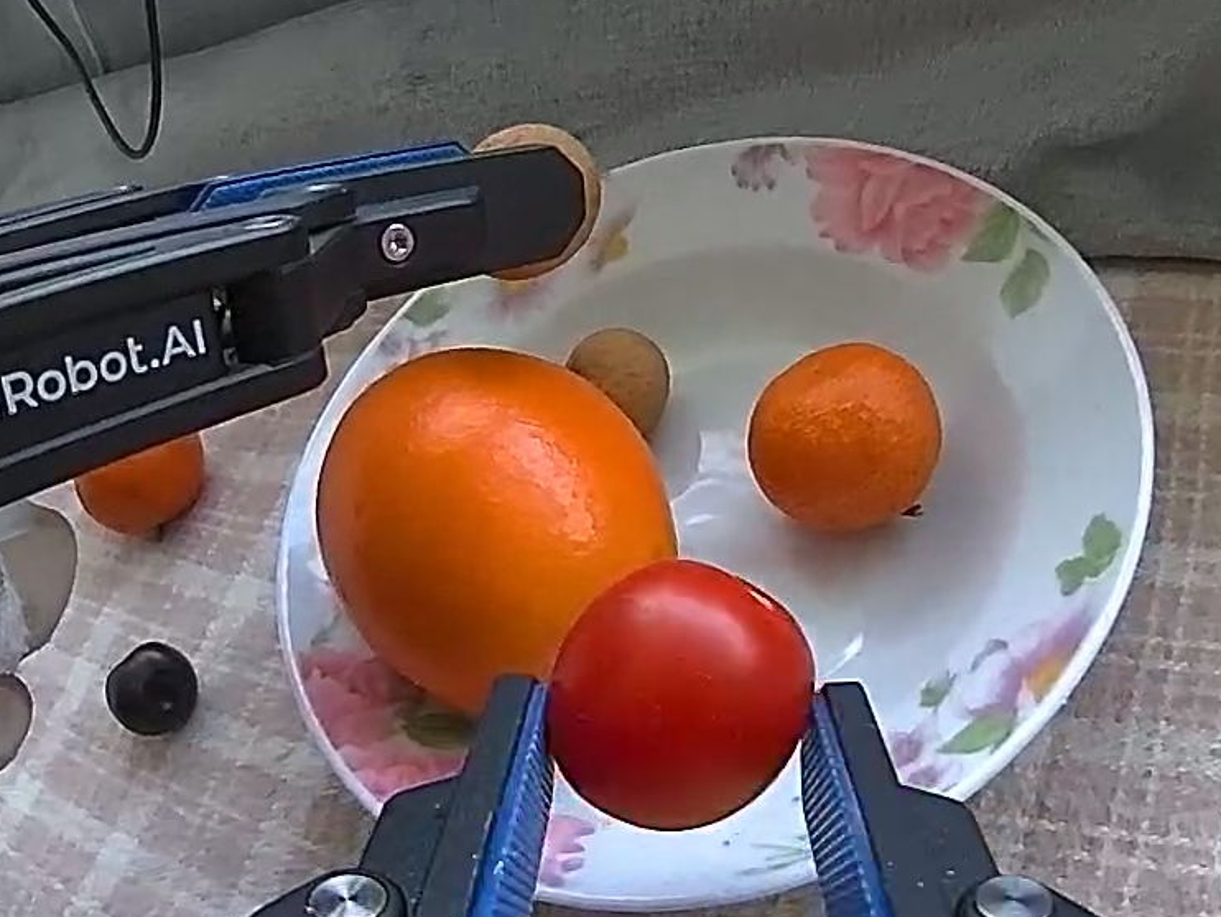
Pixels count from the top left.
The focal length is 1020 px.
(1) If the photo is revealed on screen with an upward wipe, which of the mandarin @ (846,435) or the red tomato @ (682,693) shows up first?
A) the mandarin
B) the red tomato
Solution: B) the red tomato
(2) For someone being photographed and looking back at this camera, is the mandarin @ (846,435) on their right or left?
A) right
B) left
Solution: B) left
(3) Moving the mandarin @ (846,435) and the red tomato @ (682,693) only sideways so that one eclipses the other as seen from the camera, which gets eclipsed, the red tomato @ (682,693) or the mandarin @ (846,435)?
A) the mandarin
B) the red tomato
Solution: A) the mandarin
(4) Someone ordered these by distance from the lens, farthest first: the red tomato @ (682,693), then the mandarin @ (846,435). Is that wrong or correct?
A) correct
B) wrong
Solution: B) wrong
